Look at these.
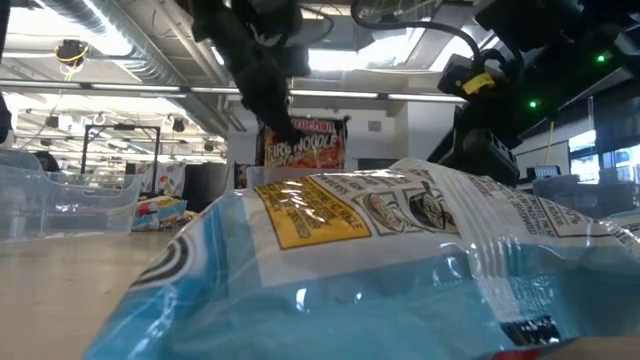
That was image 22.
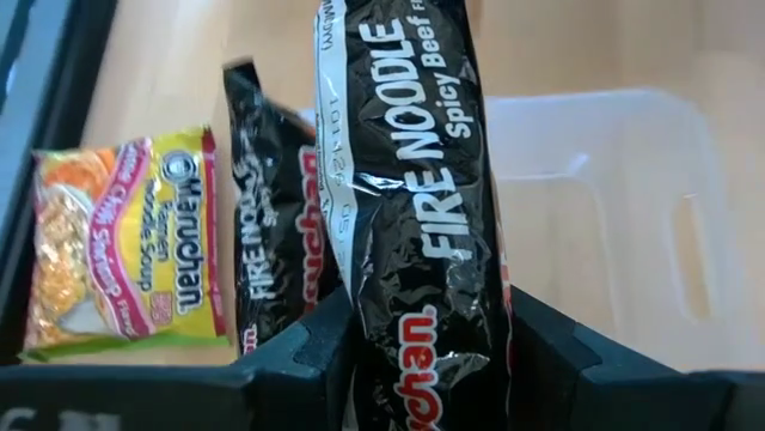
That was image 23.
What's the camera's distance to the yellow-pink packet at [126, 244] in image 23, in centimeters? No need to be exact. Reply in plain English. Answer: It's roughly 22 cm from the lens.
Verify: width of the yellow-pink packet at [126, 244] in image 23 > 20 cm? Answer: Nope.
